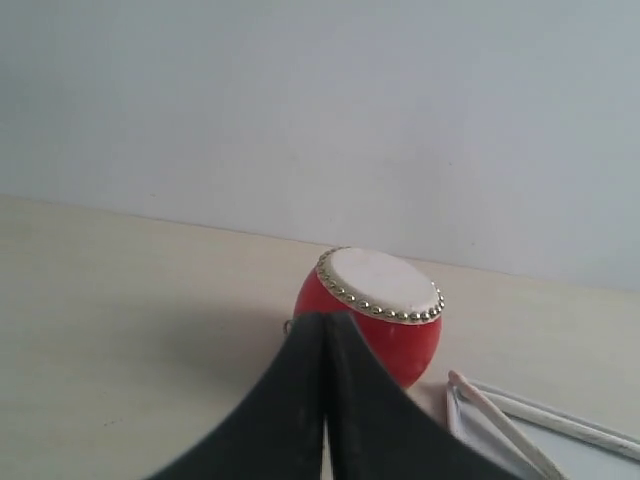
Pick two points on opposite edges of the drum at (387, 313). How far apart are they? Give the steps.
Physical span: about 13.0 cm
Edge pixels: (315, 266), (436, 345)
Span in the image = sqrt((436 - 315)^2 + (345 - 266)^2) = 145 px
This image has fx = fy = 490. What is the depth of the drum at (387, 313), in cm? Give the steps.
Depth = focal length * physical span / span in the image = 490 * 13.0 / 145 = 43.9 cm
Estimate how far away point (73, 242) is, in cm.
56.8
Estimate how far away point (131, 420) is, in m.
0.37
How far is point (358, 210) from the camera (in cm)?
72.8
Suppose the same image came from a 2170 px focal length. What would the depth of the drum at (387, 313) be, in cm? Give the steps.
Depth = focal length * physical span / span in the image = 2170 * 13.0 / 145 = 194.6 cm
